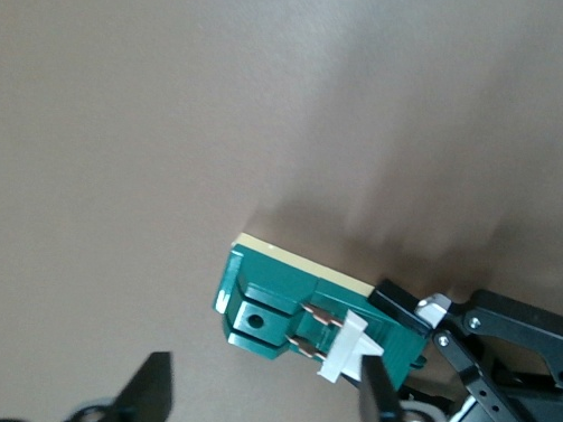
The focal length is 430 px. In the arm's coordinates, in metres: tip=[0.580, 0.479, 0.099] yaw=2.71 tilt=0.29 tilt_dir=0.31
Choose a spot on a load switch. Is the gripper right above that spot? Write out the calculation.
Load switch: at (289, 309)
Spot straight below the gripper: (305, 284)
Gap right in the image ≈ -0.006 m
Gap up in the image ≈ -0.008 m
Image right, in the arm's axes = (cos(yaw), sin(yaw)) = (cos(2.71), sin(2.71)) = (-0.908, 0.418)
Image up, in the arm's axes = (-sin(yaw), cos(yaw)) = (-0.418, -0.908)
Move = gap right × image right + gap up × image up = -0.006 × (-0.908, 0.418) + (-0.008) × (-0.418, -0.908) = (0.009, 0.005) m
Target = tip + move = (0.580, 0.479) + (0.009, 0.005) = (0.589, 0.484) m
Length of the move = √(0.009² + 0.005²) = 0.010 m
Lined up (within 0.02 m)? 0.010 < 0.02, so yes
